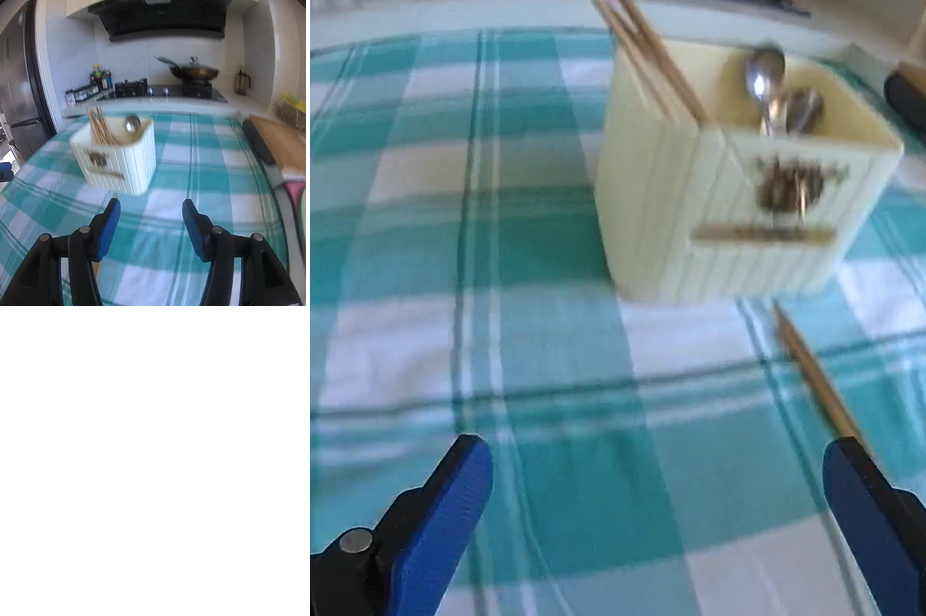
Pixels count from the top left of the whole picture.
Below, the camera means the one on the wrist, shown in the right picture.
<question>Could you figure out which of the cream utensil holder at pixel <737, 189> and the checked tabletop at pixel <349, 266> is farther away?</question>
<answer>That's the checked tabletop.</answer>
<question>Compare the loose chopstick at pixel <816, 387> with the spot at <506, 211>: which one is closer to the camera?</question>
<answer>The loose chopstick at pixel <816, 387>, I think.</answer>
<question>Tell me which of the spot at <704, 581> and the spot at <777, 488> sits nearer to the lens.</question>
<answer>The spot at <704, 581>, it seems.</answer>
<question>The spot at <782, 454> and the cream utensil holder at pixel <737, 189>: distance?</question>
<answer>Estimated: 5.5 inches.</answer>
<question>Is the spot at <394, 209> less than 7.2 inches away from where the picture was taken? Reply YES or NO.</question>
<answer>NO</answer>
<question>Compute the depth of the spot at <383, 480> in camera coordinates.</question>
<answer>Maybe 7.9 inches.</answer>
